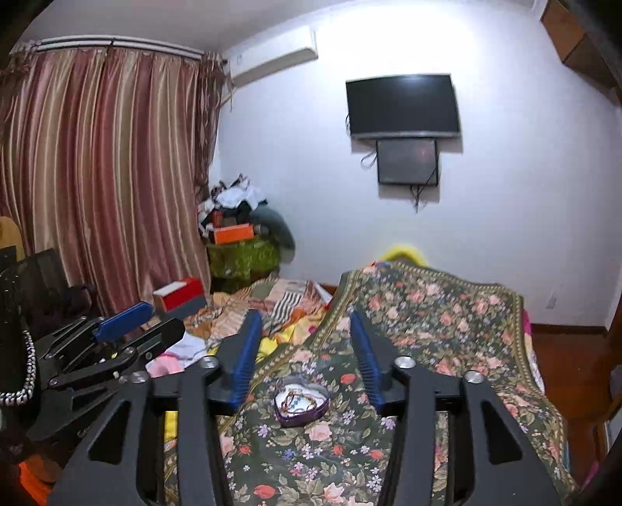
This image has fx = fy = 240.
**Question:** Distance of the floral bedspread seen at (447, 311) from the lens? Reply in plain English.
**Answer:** In this image, the depth of the floral bedspread seen at (447, 311) is roughly 691 mm.

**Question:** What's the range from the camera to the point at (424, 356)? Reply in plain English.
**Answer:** In this image, the depth of the point at (424, 356) is roughly 492 mm.

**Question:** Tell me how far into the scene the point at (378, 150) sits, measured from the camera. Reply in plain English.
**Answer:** The point at (378, 150) appears at a camera distance of 1373 mm.

